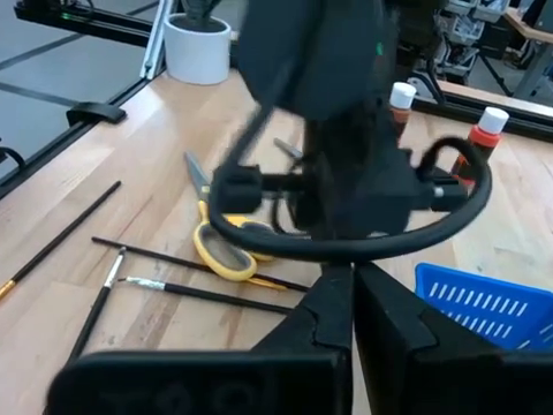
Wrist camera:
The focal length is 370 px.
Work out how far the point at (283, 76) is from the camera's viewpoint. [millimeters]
about 155 mm
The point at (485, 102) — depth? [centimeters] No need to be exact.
about 65 cm
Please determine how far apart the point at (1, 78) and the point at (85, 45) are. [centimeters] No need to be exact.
about 70 cm
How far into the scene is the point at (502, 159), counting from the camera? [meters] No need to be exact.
about 0.52 m
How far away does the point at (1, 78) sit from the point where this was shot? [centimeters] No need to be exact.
about 222 cm
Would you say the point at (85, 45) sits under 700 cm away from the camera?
yep
